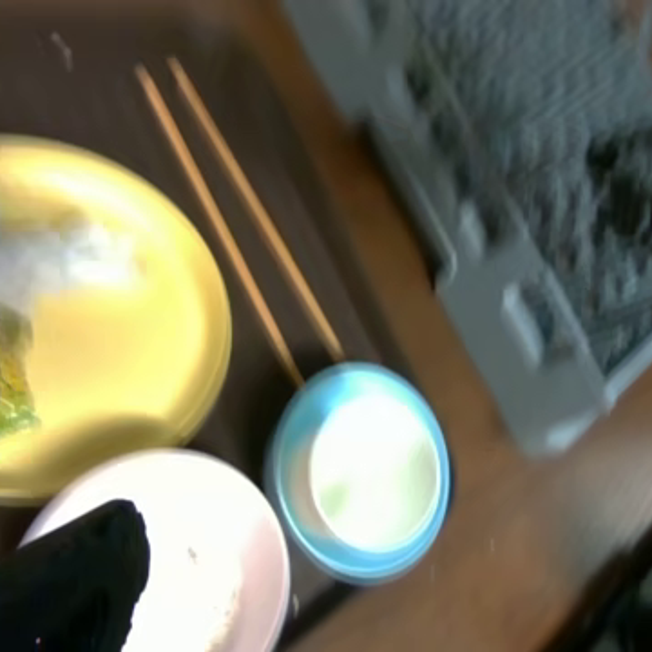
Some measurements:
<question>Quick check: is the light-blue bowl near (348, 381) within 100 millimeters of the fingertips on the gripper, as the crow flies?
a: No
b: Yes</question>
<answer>a</answer>
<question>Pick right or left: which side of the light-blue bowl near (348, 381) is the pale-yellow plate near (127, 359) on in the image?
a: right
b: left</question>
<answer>b</answer>
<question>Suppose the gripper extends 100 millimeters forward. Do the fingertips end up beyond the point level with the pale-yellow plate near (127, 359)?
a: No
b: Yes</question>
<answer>a</answer>
